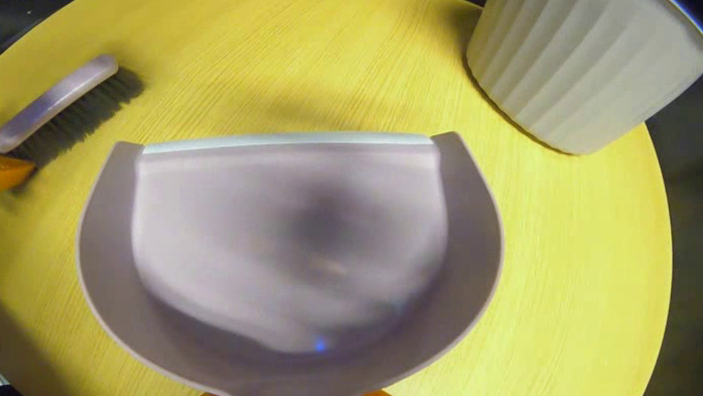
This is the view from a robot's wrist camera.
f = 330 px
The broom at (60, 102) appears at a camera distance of 6.0 inches.
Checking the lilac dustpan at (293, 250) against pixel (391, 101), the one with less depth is the lilac dustpan at (293, 250).
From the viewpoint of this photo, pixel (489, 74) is 9.6 inches away.
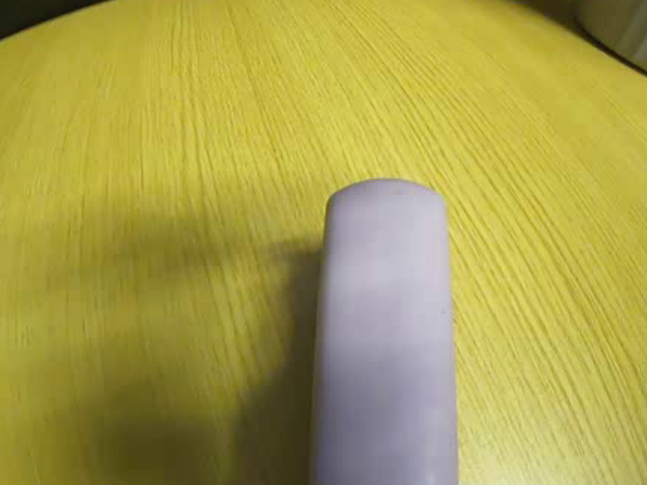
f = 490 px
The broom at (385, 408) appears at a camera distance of 3.5 inches.
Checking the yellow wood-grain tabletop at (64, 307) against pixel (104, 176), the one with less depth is the yellow wood-grain tabletop at (64, 307).
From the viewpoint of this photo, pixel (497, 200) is 7.6 inches away.
